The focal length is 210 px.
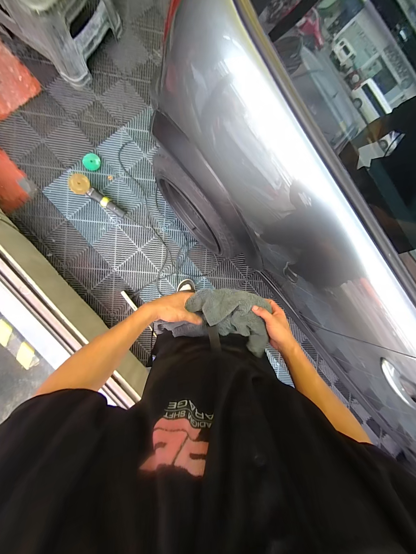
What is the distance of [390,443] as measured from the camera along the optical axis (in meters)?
1.384

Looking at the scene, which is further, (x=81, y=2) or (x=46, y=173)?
(x=46, y=173)

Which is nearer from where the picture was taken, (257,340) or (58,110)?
(257,340)

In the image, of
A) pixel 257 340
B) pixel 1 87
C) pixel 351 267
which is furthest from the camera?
pixel 1 87

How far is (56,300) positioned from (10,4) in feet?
4.087

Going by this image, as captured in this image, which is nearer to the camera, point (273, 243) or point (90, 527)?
point (90, 527)

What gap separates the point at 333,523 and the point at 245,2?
27.97 inches

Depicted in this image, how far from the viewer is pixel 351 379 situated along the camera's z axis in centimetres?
109.2

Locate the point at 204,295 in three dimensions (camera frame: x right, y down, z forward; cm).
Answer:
(-0.9, 4.4, 50.9)

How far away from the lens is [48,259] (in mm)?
1190

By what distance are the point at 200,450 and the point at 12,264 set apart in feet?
3.919

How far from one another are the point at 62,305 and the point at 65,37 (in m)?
1.213

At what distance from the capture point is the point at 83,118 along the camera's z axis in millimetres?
1146

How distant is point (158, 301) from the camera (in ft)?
1.475

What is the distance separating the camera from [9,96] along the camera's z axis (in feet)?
3.633

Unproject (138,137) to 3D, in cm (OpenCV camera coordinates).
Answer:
(-39.3, -79.6, 118.4)

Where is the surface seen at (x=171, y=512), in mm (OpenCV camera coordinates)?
(-26, 165, 146)

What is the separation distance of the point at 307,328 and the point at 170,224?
969 mm

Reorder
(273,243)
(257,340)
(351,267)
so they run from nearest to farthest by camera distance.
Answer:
(257,340) < (351,267) < (273,243)

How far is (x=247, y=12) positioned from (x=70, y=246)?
1240mm

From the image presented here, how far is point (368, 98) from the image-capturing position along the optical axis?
2.797ft

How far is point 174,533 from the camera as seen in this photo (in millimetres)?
136

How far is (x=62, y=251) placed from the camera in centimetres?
120.5
